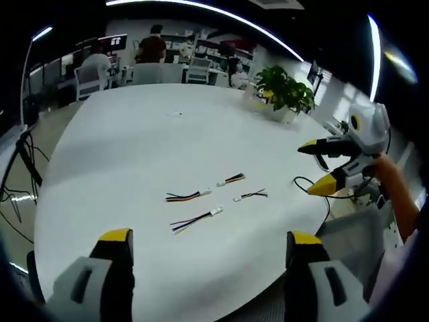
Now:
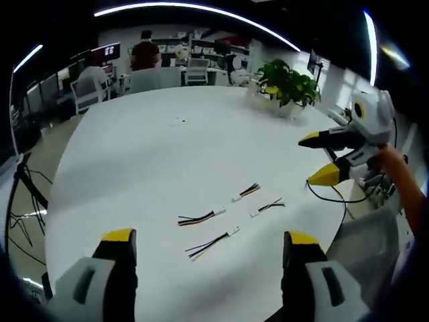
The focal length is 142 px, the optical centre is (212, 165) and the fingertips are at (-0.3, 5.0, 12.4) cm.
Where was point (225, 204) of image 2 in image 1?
[210, 186]
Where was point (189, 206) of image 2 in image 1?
[177, 186]
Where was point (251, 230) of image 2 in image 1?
[233, 213]
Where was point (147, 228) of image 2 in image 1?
[136, 204]
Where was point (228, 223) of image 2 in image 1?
[212, 203]
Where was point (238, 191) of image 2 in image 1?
[224, 178]
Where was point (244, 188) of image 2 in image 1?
[230, 176]
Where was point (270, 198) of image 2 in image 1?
[254, 187]
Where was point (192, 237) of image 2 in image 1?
[177, 213]
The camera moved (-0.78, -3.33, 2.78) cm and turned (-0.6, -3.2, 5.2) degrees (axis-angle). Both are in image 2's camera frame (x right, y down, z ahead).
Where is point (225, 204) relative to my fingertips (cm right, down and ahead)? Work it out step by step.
Same point in image 1: (210, 186)
Lens distortion: small
Corrected for the turn = (210, 186) rotated by (0.6, 3.2, -5.2) degrees = (220, 184)
Parallax in y = 184 − 204 = -20 px
Pixels from centre = 184 − 165 = 19 px
Depth = (focal length × move down − pixels from centre × move ahead) / parallax = (142 × (-3.33) − 19 × 2.78) / (-20) = (-472.86 − 52.82) / (-20) = -525.68 / (-20) = 26.3 cm
Right of the camera ≈ 2.3 cm
Down from the camera ≈ 7.4 cm
From the fingertips = (right, down, depth) − fingertips = (2.3, 7.4, 26.3) − (-0.3, 5.0, 12.4) = (2.6, 2.4, 13.9) cm
Between the fingers? no
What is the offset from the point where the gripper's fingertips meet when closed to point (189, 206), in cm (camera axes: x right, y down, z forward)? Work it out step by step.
Same point in image 1: (177, 186)
Lens distortion: too large to triangulate
Depth by eye ≈ 25.7 cm
Right of the camera ≈ -4.4 cm
Down from the camera ≈ 7.7 cm
From the fingertips = (right, down, depth) − fingertips = (-4.4, 7.7, 25.7) − (-0.3, 5.0, 12.4) = (-4.1, 2.7, 13.3) cm
Between the fingers? no
